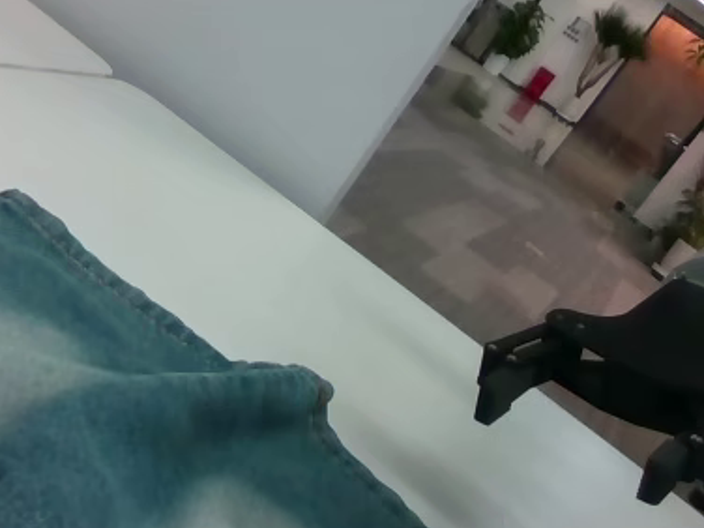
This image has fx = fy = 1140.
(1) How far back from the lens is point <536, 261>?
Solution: about 504.9 cm
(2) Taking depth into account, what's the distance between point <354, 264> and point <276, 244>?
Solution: about 8.6 cm
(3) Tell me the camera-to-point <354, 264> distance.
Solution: about 85.5 cm
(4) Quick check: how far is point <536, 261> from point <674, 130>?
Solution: about 237.4 cm
